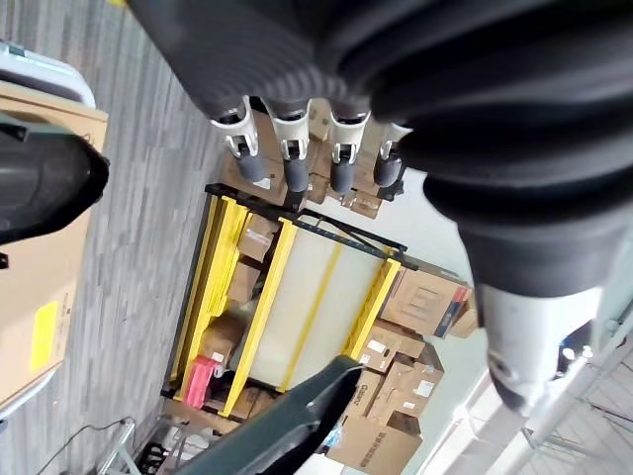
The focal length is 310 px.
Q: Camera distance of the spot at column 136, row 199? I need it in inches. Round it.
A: It's 50 in away.
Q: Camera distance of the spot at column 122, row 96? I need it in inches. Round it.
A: It's 40 in away.
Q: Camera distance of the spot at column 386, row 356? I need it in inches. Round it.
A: It's 81 in away.
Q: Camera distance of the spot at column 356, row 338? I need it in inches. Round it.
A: It's 82 in away.
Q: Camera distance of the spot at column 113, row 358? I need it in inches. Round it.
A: It's 60 in away.
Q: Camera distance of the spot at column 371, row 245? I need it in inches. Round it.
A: It's 74 in away.
